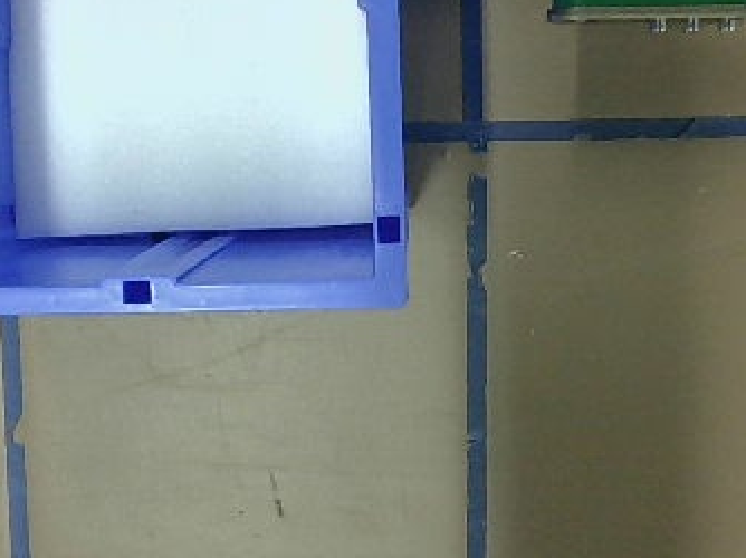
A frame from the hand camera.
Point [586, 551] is 0 centimeters above the work surface.
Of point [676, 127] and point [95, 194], point [676, 127] is lower.
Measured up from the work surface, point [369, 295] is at 14 centimeters.
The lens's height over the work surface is 52 centimeters.
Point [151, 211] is 3 centimeters above the work surface.
